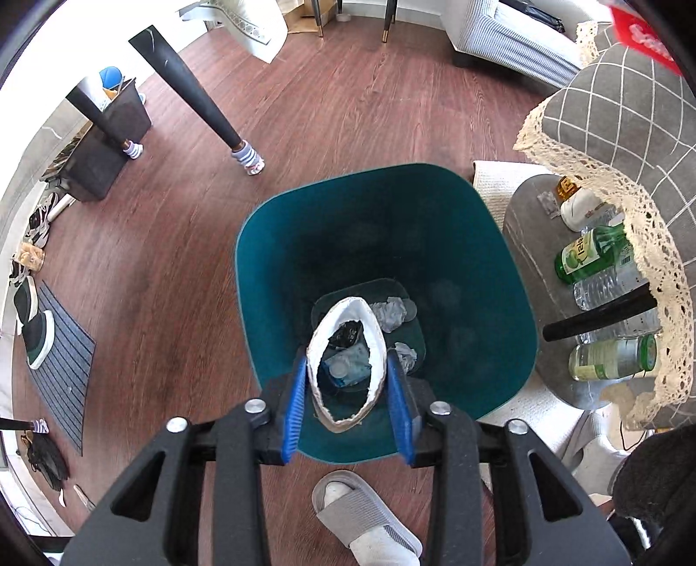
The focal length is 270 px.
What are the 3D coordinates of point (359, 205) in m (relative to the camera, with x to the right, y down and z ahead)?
(0.013, -0.084, 0.262)

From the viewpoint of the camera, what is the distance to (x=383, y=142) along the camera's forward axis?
0.589 m

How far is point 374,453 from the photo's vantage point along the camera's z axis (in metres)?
0.163

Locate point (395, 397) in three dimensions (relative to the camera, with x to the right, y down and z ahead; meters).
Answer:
(0.018, 0.040, 0.091)

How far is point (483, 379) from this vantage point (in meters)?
0.228

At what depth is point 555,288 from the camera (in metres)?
0.346

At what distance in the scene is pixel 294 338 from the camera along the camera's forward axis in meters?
0.331

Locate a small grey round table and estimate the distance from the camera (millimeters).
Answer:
(535, 244), 367 millimeters

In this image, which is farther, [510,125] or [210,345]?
[510,125]

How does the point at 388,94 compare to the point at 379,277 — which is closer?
the point at 379,277

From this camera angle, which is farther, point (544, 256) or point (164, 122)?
point (164, 122)

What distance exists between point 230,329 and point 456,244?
41.1cm

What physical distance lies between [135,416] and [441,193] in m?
0.713

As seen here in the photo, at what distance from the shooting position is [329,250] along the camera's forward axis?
0.334 meters

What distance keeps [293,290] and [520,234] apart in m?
0.373

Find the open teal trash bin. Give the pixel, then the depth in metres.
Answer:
(479, 278), 0.254 metres

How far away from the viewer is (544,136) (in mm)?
186

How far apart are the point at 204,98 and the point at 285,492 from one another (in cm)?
72.4

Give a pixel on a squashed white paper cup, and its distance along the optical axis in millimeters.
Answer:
[374,335], 121 millimeters

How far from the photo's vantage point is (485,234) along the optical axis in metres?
0.222

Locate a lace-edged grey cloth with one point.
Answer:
(631, 130)
